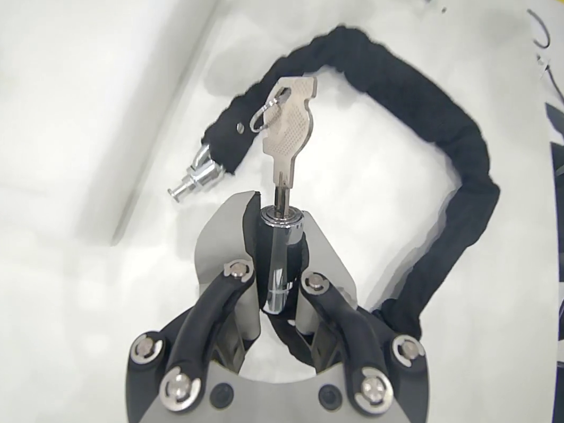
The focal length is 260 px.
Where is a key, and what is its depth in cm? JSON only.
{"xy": [289, 124], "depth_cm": 9.5}
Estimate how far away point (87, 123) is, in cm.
12.4
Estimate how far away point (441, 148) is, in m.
0.206
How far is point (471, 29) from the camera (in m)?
0.235
